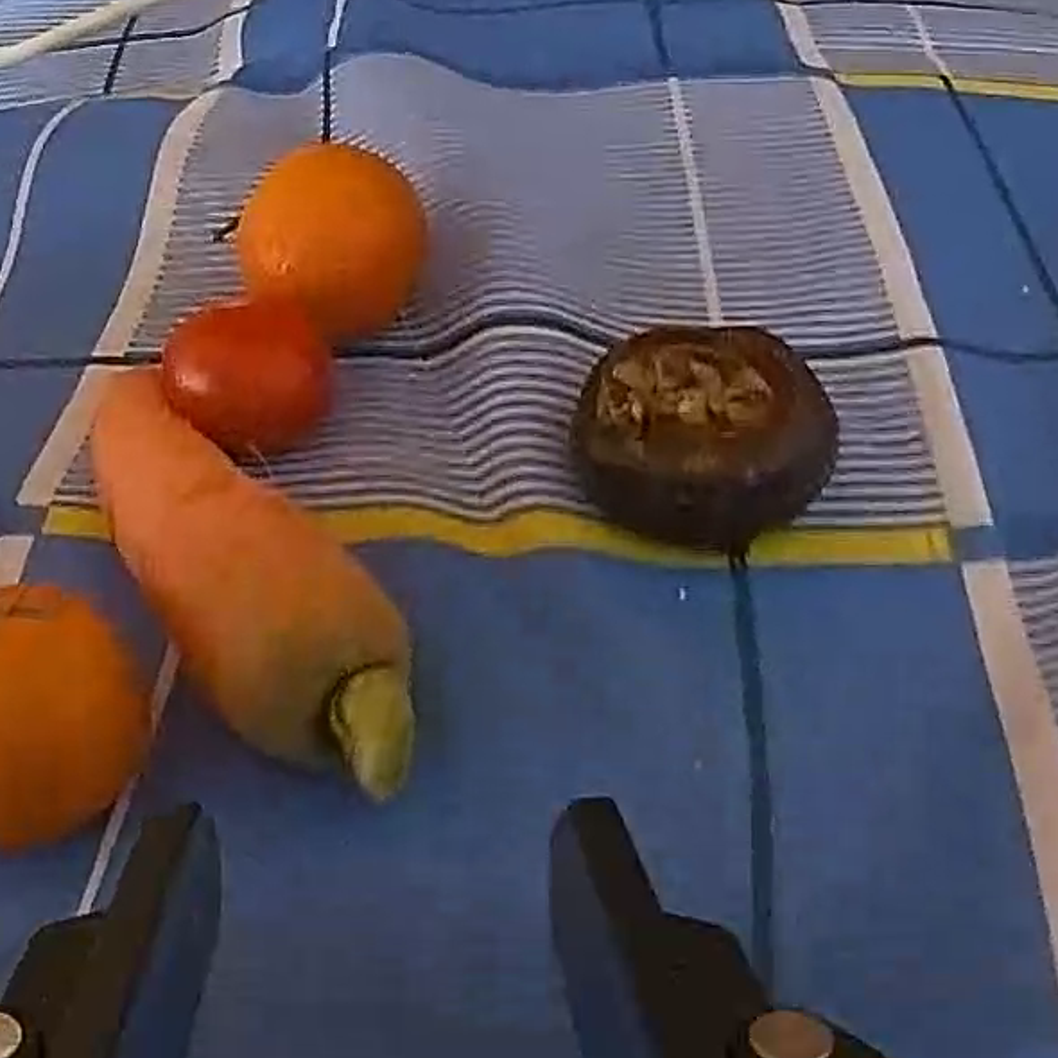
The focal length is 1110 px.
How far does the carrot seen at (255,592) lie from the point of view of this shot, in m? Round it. 0.15 meters
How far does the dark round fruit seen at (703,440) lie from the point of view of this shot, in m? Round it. 0.16 meters
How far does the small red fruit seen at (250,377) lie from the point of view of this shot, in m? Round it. 0.19 meters
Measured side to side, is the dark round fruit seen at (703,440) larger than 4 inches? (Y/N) N
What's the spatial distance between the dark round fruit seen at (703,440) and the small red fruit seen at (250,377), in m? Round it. 0.08 meters
